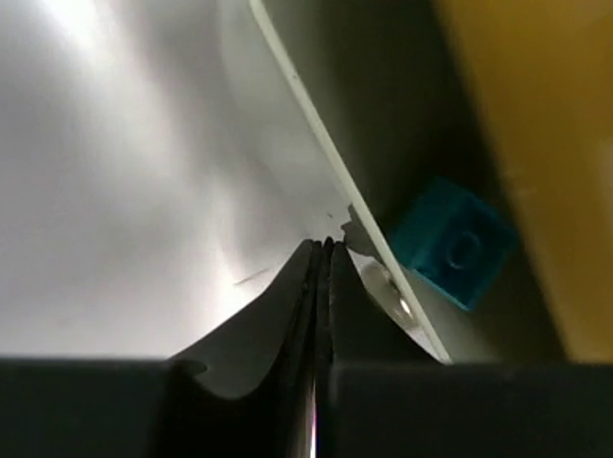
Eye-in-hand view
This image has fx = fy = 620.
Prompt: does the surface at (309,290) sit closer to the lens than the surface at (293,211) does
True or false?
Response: True

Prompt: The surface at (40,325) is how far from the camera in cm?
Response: 19.6 cm

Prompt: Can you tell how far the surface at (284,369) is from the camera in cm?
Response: 7.8 cm

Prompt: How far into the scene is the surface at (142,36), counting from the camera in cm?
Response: 17.1 cm

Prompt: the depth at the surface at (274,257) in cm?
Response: 22.5 cm

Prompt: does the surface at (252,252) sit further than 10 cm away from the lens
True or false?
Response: True

